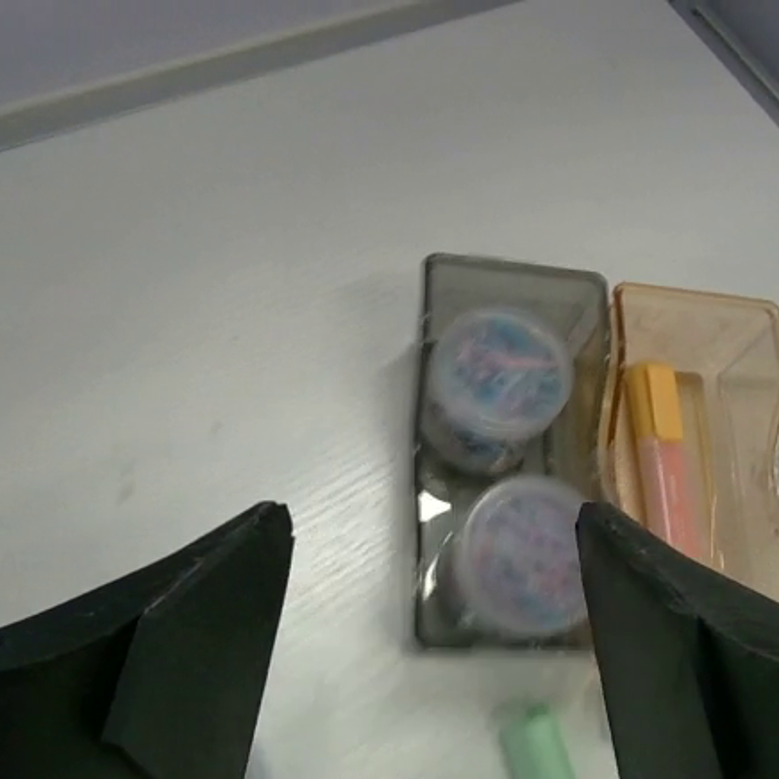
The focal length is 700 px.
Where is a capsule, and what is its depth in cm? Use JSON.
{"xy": [540, 765], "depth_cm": 26.4}
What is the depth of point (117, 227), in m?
0.339
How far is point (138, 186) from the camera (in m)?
0.351
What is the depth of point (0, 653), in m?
0.070
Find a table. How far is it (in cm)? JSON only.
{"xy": [150, 358], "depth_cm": 31.7}
